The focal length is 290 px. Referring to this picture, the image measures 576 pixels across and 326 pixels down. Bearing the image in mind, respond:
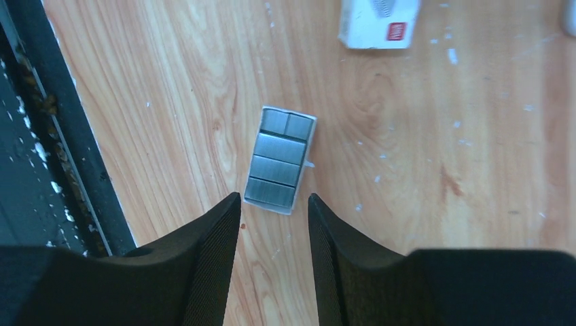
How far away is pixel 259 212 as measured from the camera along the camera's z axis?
18.3 cm

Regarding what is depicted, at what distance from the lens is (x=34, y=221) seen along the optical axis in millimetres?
188

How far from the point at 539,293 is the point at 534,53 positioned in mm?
182

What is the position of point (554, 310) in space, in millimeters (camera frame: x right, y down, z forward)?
(28, 16, 30)

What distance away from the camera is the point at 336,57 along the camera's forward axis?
16.0 cm

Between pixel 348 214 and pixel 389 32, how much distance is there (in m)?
0.10

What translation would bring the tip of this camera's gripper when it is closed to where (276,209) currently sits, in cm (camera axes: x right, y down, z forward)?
(0.1, 0.8, 1.9)

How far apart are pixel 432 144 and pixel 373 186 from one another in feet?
0.14

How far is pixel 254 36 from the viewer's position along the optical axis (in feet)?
0.52

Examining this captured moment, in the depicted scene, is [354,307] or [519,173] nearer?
[354,307]

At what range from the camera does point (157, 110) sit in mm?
169

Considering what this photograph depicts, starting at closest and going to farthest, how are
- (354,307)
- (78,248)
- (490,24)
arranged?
(354,307) → (490,24) → (78,248)

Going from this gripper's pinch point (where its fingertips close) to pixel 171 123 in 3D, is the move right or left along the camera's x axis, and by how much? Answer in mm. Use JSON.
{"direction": "left", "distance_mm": 61}

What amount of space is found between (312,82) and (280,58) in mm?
22

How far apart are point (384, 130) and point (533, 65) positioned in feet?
0.28

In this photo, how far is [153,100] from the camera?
6.59 inches

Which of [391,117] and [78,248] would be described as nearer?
[391,117]

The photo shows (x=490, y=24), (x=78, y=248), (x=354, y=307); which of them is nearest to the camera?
(x=354, y=307)

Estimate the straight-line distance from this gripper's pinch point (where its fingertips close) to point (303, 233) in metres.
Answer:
0.05

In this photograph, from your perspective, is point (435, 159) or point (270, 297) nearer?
point (435, 159)

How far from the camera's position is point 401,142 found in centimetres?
17.1

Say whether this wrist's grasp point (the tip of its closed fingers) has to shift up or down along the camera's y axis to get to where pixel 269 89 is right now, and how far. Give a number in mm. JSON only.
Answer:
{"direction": "up", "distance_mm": 60}

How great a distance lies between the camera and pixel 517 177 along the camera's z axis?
17.5cm

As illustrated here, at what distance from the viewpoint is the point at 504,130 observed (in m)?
0.17

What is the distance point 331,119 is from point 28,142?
0.18 metres

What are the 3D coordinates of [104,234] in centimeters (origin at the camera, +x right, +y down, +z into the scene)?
(-12.5, 5.1, 20.0)

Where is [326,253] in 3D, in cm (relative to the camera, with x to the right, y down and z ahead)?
(1.1, 2.6, 8.2)
